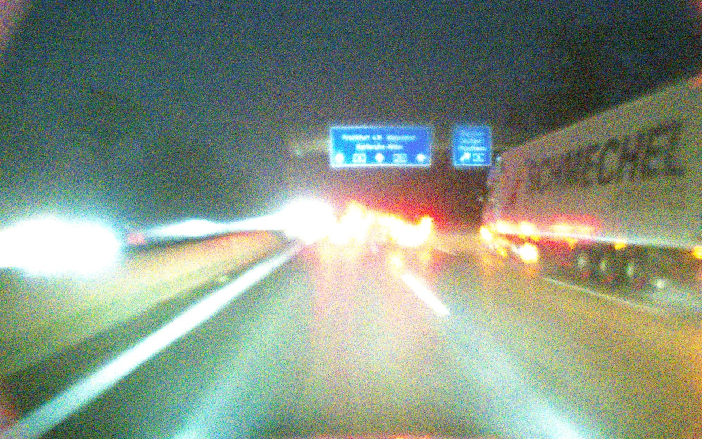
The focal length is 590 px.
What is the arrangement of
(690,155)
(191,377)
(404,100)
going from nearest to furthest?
1. (191,377)
2. (690,155)
3. (404,100)

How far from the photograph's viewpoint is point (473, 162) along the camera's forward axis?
5421cm

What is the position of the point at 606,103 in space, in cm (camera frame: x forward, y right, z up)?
(1423, 601, 258)

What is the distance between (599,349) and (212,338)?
4.71 metres

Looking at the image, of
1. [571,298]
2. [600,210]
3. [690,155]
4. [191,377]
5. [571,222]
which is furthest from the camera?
[571,222]

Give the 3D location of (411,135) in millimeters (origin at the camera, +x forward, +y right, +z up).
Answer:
(54068, 5026, 7009)

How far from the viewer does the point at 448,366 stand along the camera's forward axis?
6176mm

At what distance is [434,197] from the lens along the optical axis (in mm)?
54747

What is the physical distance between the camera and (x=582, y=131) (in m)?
15.6

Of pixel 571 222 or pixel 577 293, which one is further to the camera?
pixel 571 222

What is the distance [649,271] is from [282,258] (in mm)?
13739

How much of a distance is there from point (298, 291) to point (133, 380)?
642 cm

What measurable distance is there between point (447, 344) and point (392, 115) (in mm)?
47753

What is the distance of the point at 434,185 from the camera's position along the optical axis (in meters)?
54.0

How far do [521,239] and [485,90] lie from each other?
3535cm

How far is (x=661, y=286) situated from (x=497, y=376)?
7.62 metres

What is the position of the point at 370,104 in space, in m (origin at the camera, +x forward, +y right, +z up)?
(53.47, 1.24, 9.65)

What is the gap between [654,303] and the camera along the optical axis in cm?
1075

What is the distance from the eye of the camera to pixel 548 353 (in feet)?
22.5

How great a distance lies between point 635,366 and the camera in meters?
6.17

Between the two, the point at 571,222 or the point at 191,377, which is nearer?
the point at 191,377

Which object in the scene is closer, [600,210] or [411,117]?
[600,210]

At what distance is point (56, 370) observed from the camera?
5.87 m
